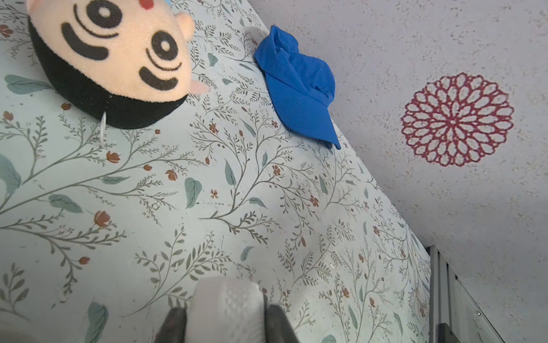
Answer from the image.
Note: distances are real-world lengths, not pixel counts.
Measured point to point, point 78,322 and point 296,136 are 14 inches apart.
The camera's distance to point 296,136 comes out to 18 inches.
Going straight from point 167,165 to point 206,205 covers 2 inches.
